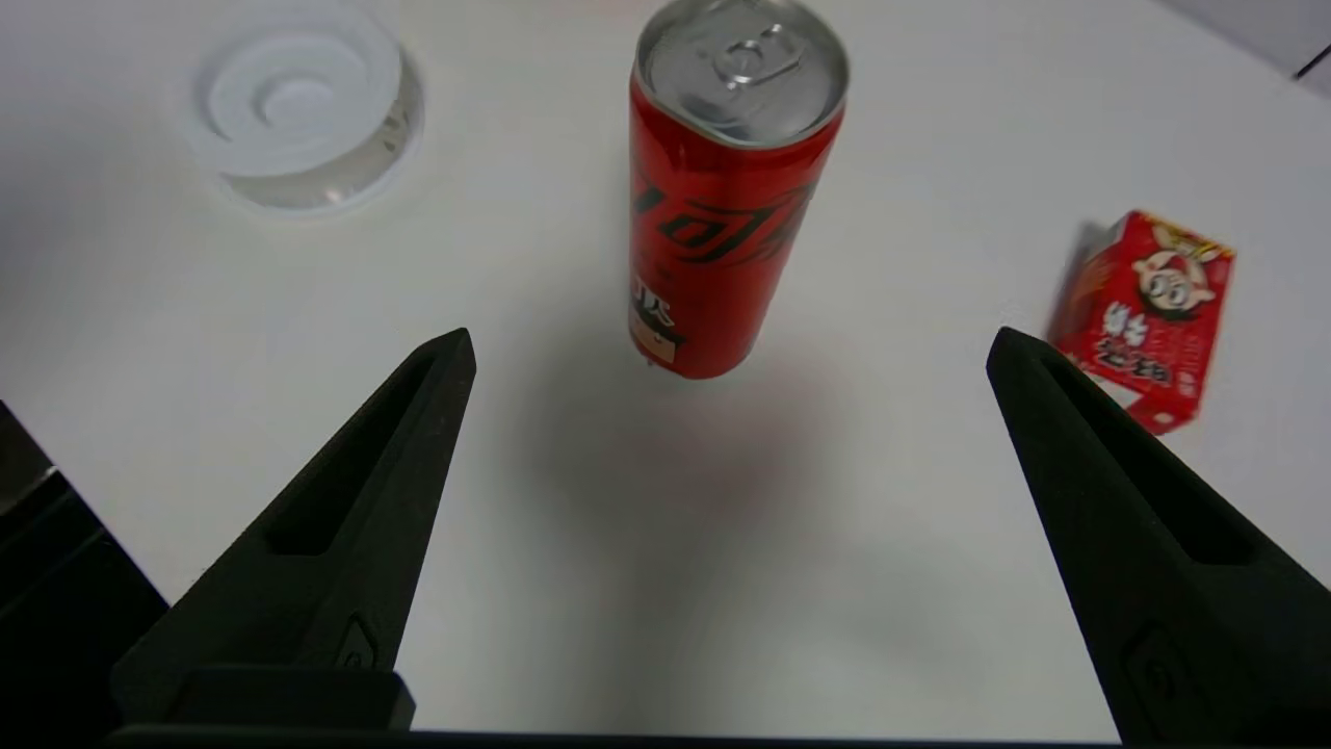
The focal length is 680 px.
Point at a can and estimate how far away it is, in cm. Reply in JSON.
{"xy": [741, 69], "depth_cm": 16.4}
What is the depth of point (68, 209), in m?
0.314
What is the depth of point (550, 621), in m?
0.256
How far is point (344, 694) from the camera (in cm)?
5.7
